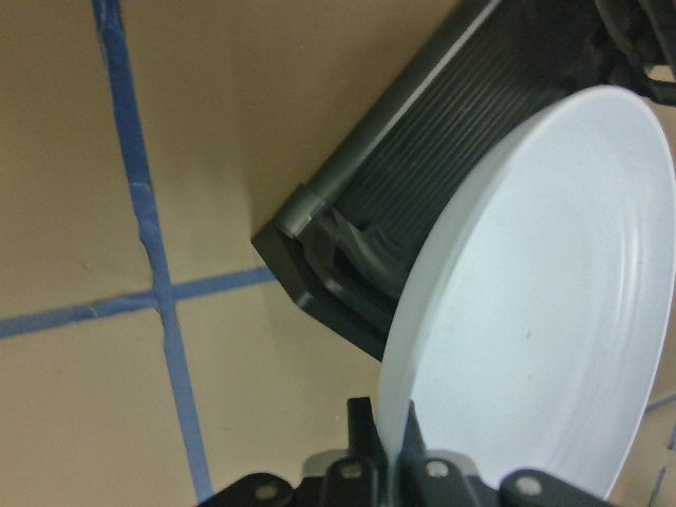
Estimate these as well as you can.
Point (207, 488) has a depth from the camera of 29.9 cm.
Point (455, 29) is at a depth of 24.0 cm.
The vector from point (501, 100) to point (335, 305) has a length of 15.0 cm.
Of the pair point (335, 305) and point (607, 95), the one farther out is point (335, 305).
